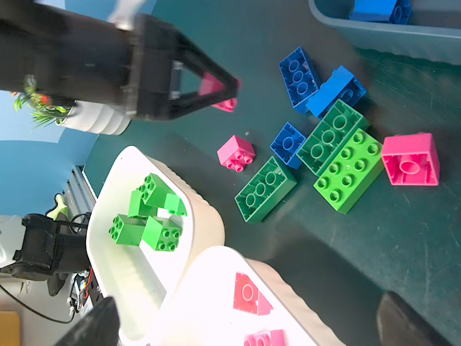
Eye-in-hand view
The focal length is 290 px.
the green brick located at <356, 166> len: 0.061 meters
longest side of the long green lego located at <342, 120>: 0.064 meters
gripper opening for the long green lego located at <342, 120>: 0.030 meters
